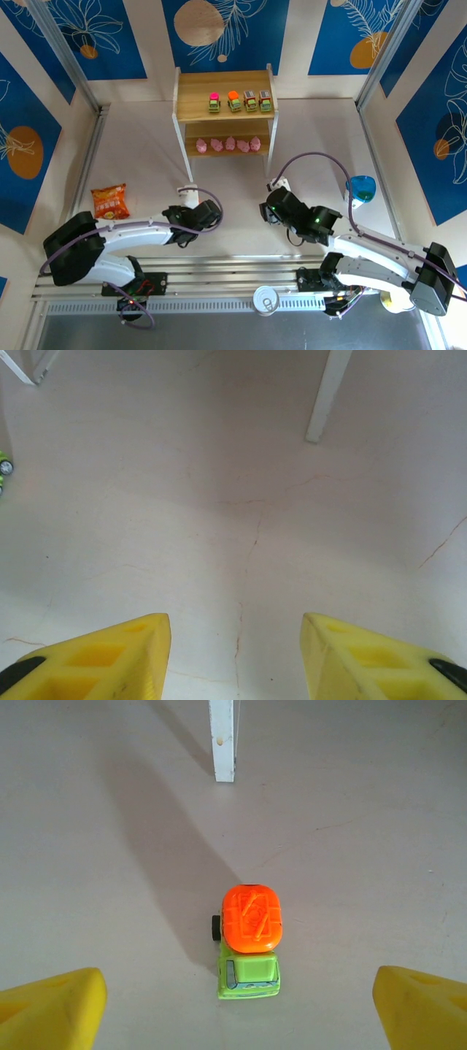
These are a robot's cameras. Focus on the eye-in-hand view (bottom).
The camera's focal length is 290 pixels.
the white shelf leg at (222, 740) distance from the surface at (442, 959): 0.16 meters.
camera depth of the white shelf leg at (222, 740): 0.15 meters.
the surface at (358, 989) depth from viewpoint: 0.14 meters.
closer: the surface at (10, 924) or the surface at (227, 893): The surface at (227, 893).
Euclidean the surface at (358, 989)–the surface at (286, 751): 0.16 meters.
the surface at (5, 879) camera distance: 0.16 meters.
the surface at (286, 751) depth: 0.20 meters.
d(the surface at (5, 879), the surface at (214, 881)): 0.12 meters.
